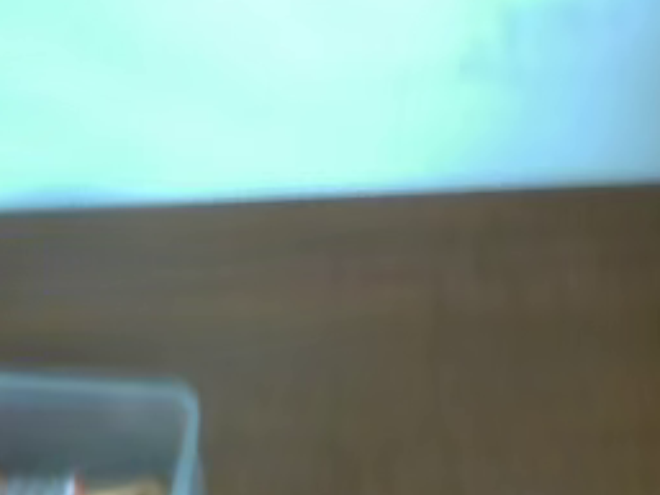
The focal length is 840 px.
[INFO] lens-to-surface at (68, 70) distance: 68.8 centimeters
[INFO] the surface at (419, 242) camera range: 72.8 centimeters
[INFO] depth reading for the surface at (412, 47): 67.3 centimeters
